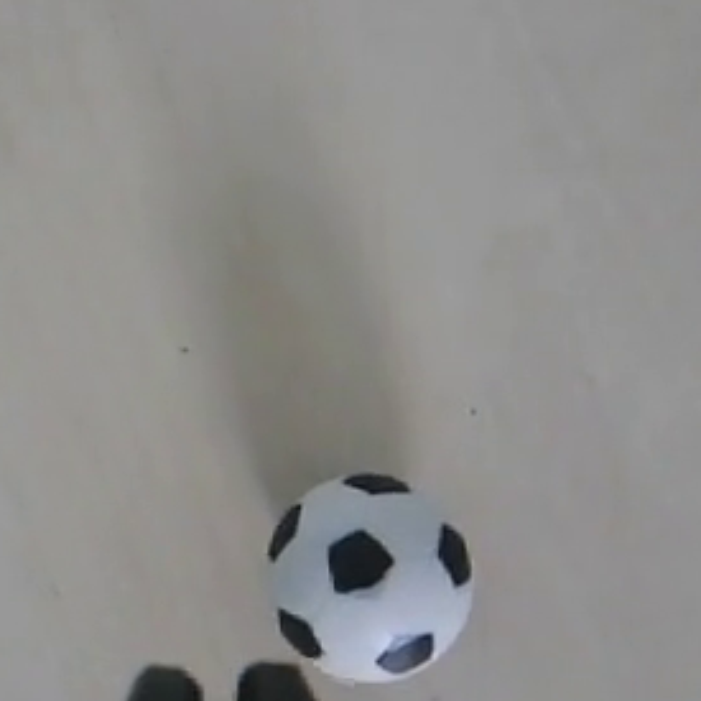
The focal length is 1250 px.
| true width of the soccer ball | 1.3 inches |
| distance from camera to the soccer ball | 7.7 inches |
